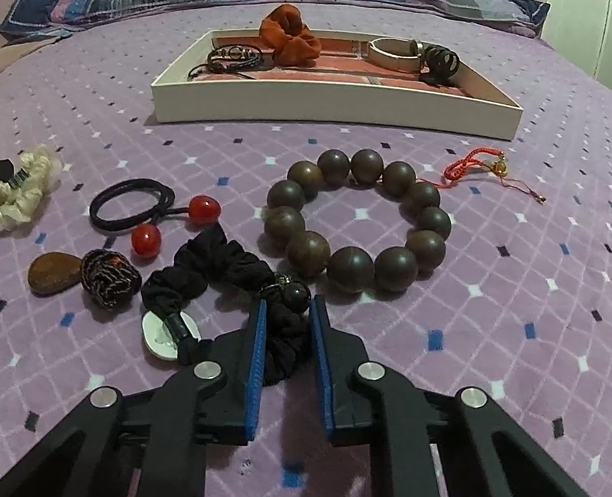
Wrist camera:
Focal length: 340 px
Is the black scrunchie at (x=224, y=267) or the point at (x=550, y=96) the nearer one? the black scrunchie at (x=224, y=267)
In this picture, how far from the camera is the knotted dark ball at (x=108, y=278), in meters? approximately 0.121 meters
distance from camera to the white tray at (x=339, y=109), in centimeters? approximately 24.7 centimeters
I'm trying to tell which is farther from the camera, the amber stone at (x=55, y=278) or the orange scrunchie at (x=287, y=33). the orange scrunchie
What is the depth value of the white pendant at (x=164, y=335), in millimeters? approximately 114 millimeters
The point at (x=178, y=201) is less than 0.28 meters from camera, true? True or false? true
